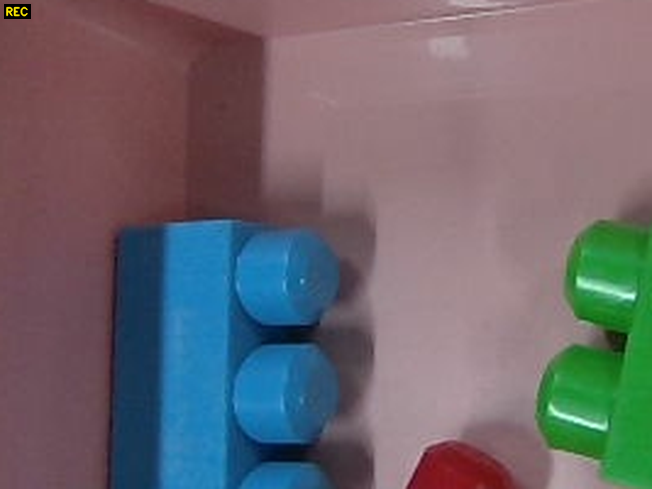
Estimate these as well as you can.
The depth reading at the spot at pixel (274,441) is 12.5 in.
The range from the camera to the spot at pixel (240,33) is 13.9 in.
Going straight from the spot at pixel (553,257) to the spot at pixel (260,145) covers 3.9 in.
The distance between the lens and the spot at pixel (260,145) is 14.0 in.
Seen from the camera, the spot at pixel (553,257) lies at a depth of 12.1 in.
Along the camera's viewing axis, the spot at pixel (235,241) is 12.6 in out.
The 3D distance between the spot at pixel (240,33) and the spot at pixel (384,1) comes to 2.2 in.
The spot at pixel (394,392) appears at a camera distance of 12.9 in.
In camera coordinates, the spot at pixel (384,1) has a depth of 12.5 in.
